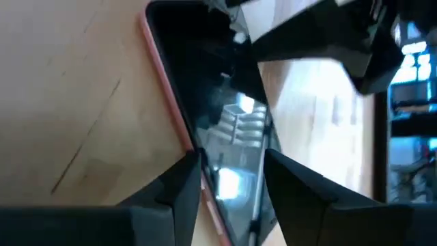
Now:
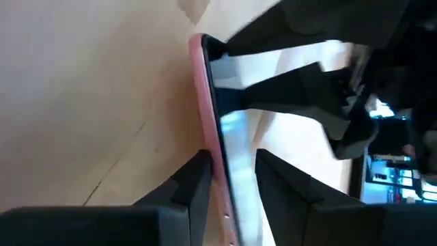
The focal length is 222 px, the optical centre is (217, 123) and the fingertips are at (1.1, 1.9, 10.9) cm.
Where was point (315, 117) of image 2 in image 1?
[334, 56]
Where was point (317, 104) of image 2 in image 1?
[334, 41]
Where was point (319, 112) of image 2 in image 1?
[338, 50]
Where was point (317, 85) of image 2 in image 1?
[334, 20]
